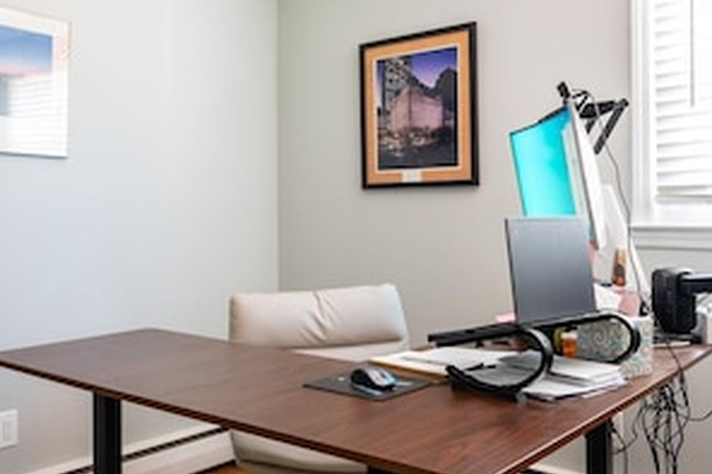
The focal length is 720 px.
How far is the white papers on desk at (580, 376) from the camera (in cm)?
160.8
